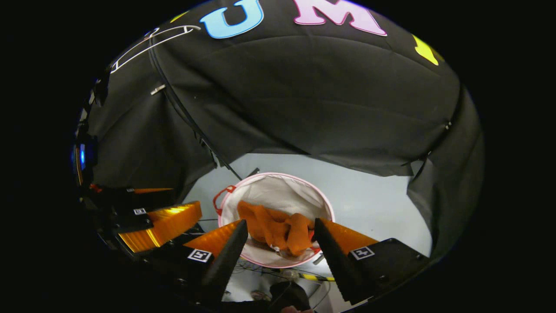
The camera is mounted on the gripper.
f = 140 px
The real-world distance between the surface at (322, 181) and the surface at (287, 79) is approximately 75.1 centimeters.
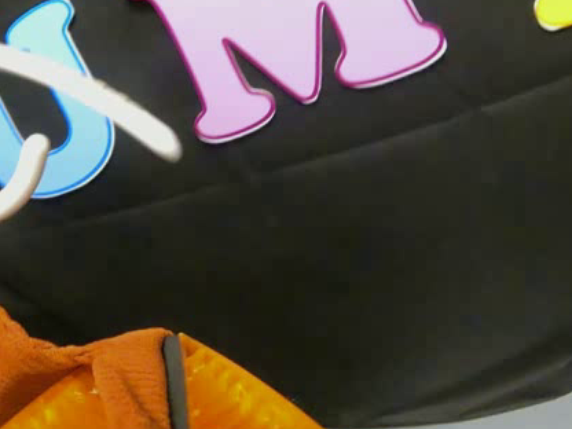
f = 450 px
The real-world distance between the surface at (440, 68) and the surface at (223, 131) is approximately 30.4 centimeters.
